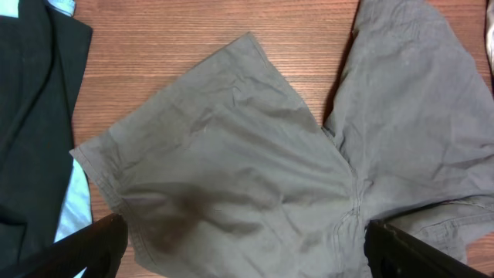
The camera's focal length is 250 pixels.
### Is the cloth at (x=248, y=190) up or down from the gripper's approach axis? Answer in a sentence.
You'd move down.

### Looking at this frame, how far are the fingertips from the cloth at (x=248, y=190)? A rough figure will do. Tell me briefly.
My estimate: 0.25 m.

